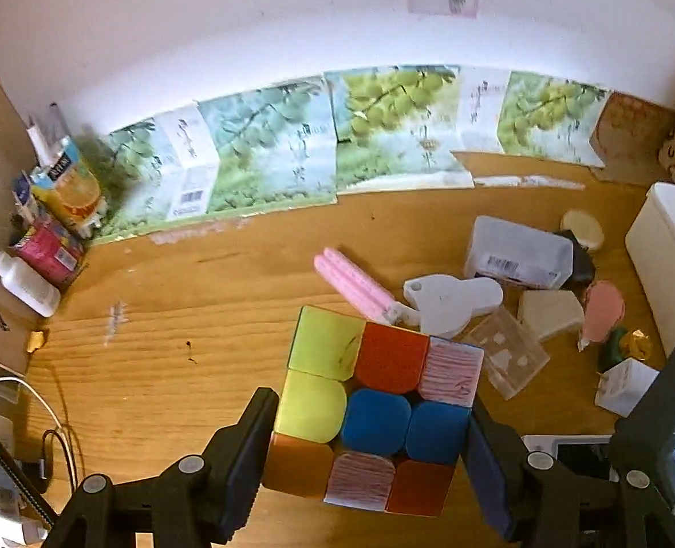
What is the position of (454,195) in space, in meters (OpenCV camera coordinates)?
(0.123, -0.086, 0.355)

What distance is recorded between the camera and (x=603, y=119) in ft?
1.153

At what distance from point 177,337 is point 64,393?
168 mm

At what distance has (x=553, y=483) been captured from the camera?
2.20 inches

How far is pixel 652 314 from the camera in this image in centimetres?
24.9

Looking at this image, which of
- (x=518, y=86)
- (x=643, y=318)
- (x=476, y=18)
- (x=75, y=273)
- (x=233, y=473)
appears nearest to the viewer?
(x=233, y=473)

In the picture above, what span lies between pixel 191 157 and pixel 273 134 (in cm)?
11.6

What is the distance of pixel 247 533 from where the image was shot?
0.209 metres

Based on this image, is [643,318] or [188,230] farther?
[188,230]

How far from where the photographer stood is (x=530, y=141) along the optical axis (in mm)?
393

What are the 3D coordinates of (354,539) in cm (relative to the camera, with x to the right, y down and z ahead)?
(0.9, 19.0, 20.1)

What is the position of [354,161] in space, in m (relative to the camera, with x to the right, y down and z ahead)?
(0.018, -0.132, 0.396)

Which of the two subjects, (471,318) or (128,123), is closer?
(471,318)

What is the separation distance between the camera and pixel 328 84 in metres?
0.351

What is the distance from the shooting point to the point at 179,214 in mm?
390

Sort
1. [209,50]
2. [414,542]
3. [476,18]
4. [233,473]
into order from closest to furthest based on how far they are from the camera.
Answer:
[233,473], [414,542], [476,18], [209,50]

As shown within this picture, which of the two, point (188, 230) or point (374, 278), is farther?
point (188, 230)

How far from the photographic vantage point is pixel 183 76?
323 millimetres

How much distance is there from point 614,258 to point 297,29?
40.8 centimetres

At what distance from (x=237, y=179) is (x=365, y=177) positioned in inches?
6.08

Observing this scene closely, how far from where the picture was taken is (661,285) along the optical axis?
233 millimetres

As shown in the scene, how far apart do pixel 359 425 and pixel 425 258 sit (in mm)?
247

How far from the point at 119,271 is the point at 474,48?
1.545ft
